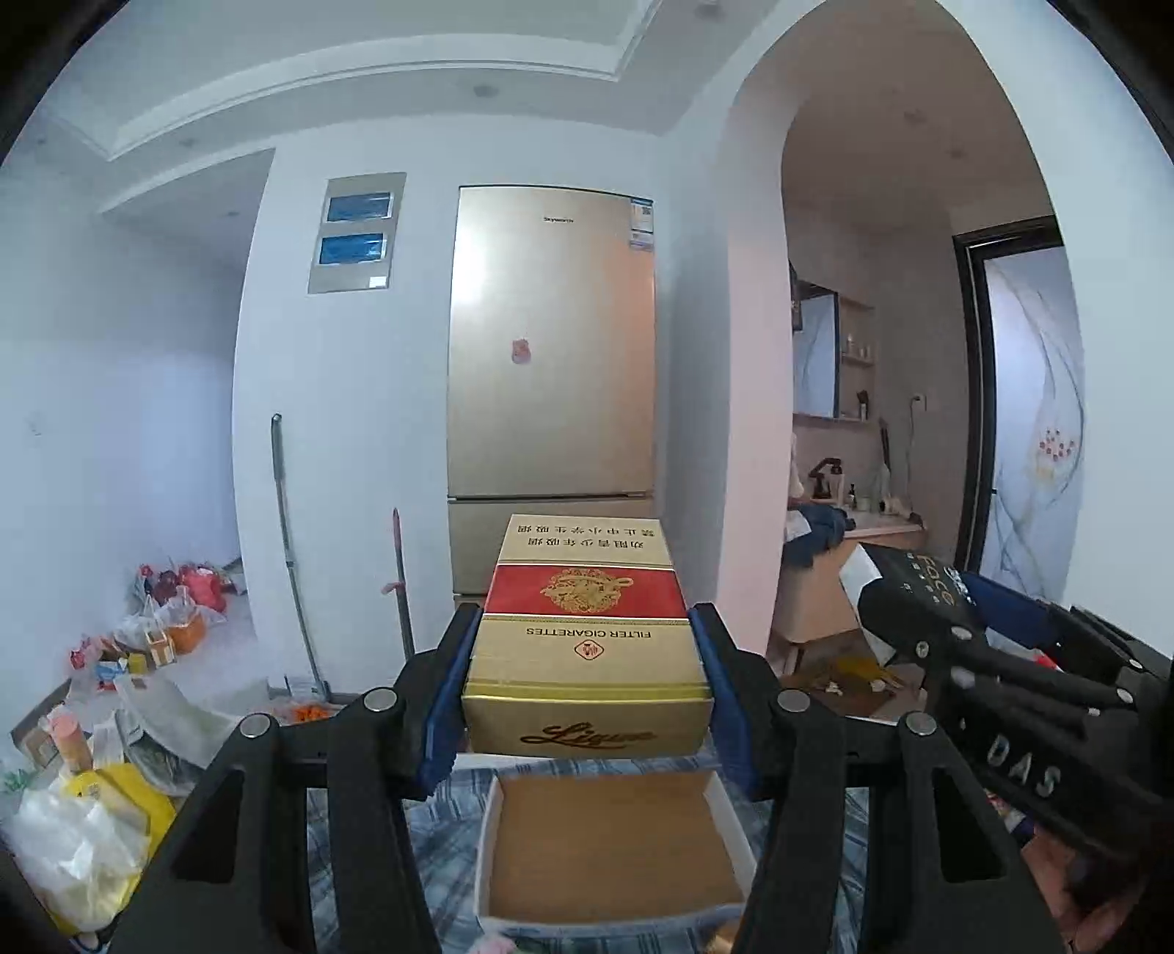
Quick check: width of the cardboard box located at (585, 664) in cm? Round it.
5 centimetres

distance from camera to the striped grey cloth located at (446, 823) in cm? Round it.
37 centimetres

